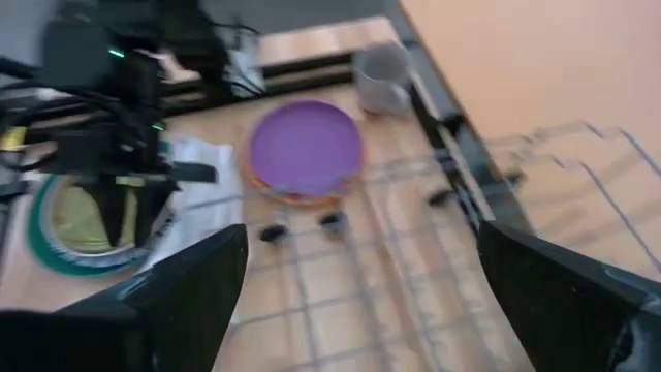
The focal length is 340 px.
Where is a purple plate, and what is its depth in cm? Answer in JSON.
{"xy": [306, 144], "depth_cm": 60.8}
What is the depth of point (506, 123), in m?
0.64
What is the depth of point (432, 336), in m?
0.46
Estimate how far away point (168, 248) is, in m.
0.47
